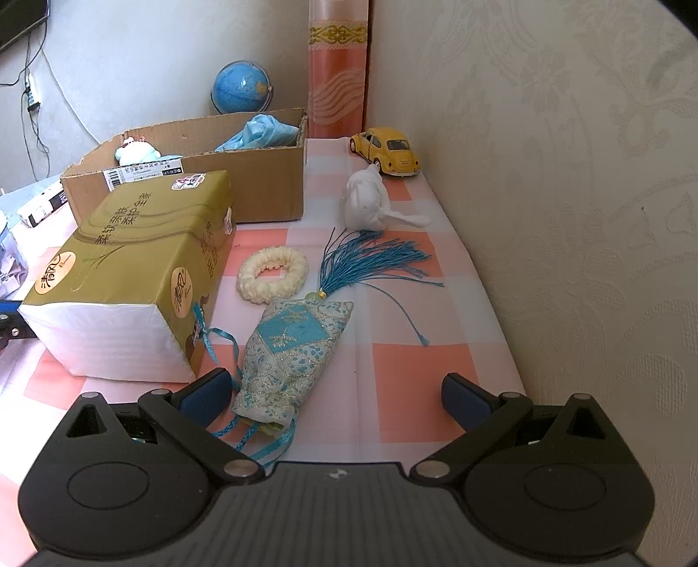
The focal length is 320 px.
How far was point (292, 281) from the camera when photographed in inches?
7.52

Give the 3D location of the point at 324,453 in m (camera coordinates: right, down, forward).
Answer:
(-0.006, 0.066, 0.127)

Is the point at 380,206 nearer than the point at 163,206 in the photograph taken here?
No

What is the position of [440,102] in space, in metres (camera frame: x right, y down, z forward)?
(0.104, -0.202, 0.279)

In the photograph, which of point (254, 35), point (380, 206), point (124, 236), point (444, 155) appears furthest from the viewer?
point (254, 35)

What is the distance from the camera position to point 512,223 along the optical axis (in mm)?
181

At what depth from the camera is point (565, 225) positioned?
13.2 cm

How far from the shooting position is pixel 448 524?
4.1 cm

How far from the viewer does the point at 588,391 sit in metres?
0.112

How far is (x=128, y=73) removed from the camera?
2.769 feet

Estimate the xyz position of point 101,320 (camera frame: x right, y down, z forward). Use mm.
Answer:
(-103, 9, 113)

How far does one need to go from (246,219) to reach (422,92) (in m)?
0.267

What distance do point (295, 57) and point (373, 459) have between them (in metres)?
1.247

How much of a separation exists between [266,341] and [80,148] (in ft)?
5.257

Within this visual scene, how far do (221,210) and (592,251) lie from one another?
212 millimetres

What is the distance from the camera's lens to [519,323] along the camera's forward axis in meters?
0.175

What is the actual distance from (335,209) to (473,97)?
0.509 feet

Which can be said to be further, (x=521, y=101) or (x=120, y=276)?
(x=521, y=101)

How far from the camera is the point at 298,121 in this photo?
308mm

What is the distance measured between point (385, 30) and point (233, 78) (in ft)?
1.849

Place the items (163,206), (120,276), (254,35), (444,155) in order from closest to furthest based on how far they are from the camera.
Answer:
(120,276)
(163,206)
(444,155)
(254,35)

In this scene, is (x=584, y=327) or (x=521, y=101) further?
(x=521, y=101)

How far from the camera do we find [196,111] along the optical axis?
1.021 metres
